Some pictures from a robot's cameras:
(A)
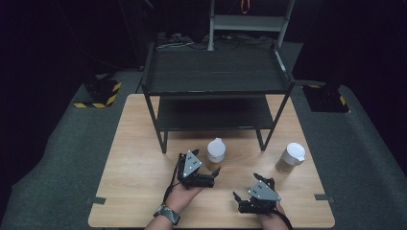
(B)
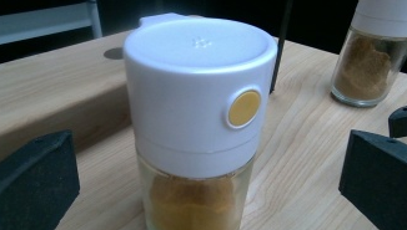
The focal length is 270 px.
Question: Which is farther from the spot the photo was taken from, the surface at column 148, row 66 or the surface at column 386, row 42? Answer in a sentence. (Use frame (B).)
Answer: I'd go with the surface at column 386, row 42.

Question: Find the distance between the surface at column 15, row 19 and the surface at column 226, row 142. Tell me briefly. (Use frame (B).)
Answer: Approximately 1.386 meters.

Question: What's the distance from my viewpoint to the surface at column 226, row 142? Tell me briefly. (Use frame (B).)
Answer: Around 0.107 meters.

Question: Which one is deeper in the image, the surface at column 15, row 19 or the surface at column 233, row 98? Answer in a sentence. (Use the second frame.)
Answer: That's the surface at column 15, row 19.

